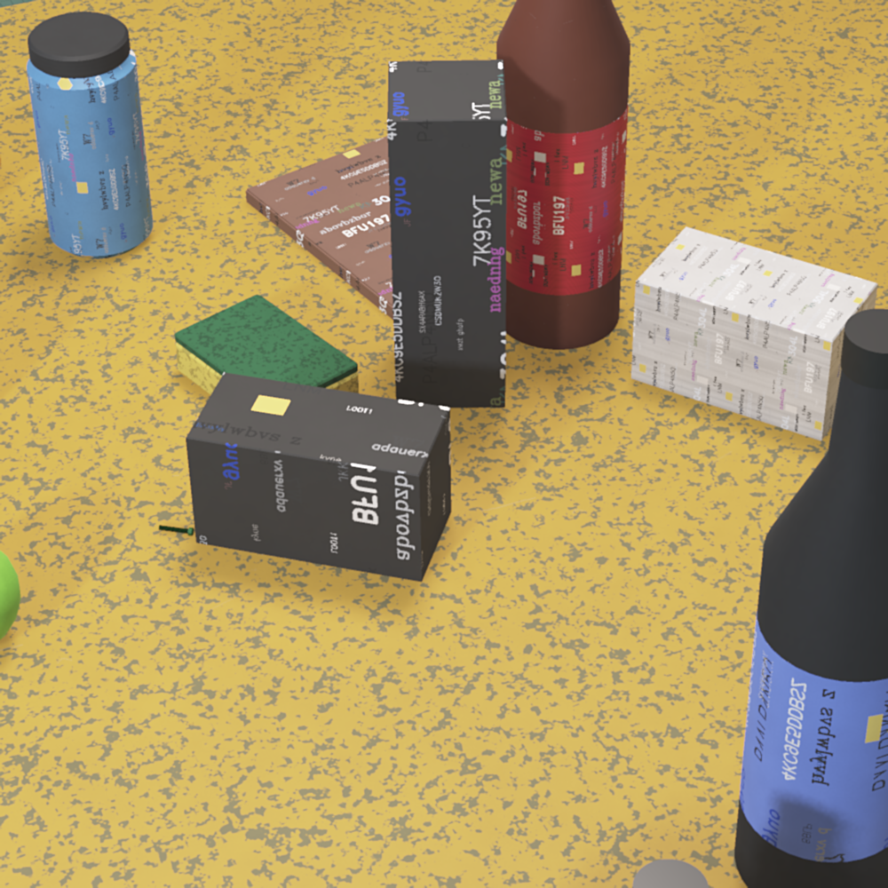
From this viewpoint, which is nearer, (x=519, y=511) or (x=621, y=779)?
(x=621, y=779)

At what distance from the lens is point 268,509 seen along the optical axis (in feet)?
4.058

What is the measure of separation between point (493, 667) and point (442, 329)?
22.6cm

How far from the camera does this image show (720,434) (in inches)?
52.65

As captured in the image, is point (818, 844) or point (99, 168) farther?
point (99, 168)

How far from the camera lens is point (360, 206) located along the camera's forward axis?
1.516 m

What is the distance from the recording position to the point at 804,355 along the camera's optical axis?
1303mm

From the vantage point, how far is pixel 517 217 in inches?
53.48

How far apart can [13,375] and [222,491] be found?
21.7 cm

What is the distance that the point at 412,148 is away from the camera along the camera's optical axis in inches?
49.24

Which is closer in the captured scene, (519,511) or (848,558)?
(848,558)

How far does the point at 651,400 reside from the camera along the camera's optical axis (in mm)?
1364

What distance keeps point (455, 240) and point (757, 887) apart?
0.410 metres

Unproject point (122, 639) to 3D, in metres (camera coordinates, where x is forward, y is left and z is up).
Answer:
(1.208, 0.167, -0.102)

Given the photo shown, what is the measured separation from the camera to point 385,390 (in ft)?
4.511

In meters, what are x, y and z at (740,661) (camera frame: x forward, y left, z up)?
(1.190, -0.151, -0.111)

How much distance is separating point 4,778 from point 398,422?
0.275m
